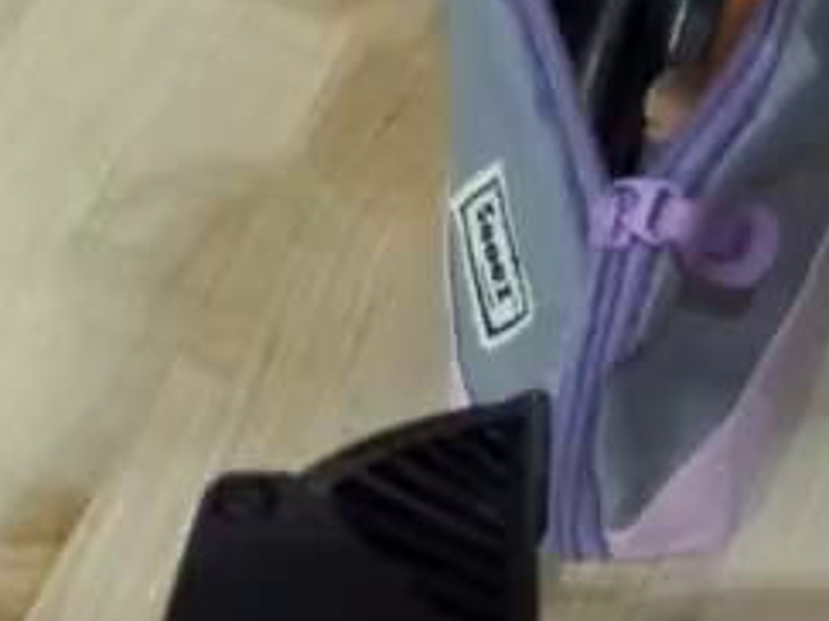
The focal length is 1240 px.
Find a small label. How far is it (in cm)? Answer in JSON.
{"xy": [486, 237], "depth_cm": 28.9}
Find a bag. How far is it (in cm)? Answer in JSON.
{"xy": [632, 281], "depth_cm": 24.5}
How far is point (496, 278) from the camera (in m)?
0.285
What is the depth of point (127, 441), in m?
0.328
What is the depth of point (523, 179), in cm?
26.8
